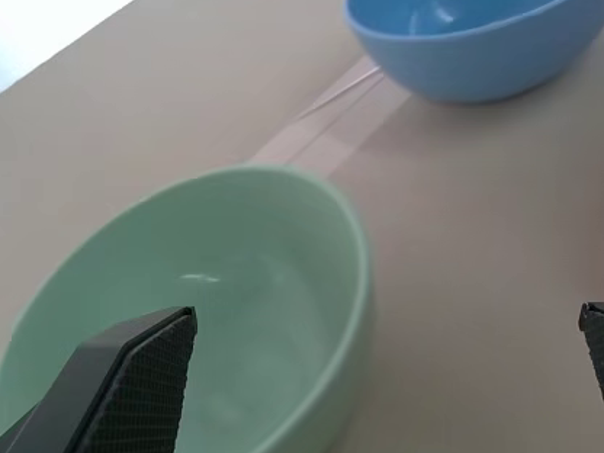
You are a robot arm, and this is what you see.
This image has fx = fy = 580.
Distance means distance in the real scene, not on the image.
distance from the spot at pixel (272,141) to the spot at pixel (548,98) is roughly 154 millimeters
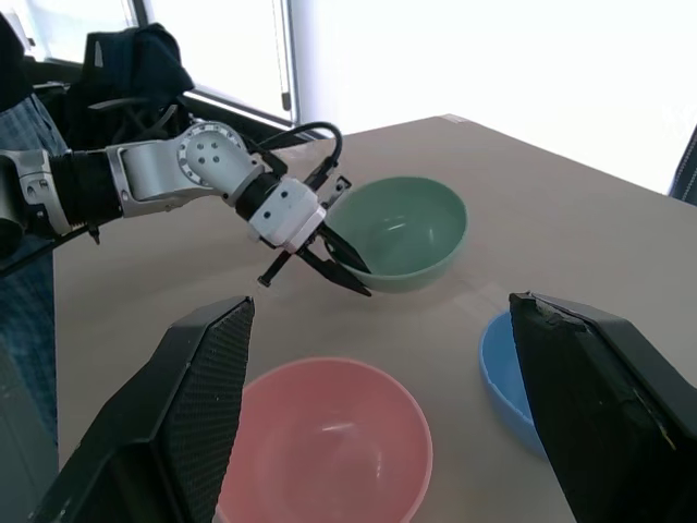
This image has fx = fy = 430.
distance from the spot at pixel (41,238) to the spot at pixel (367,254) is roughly 285 millimeters
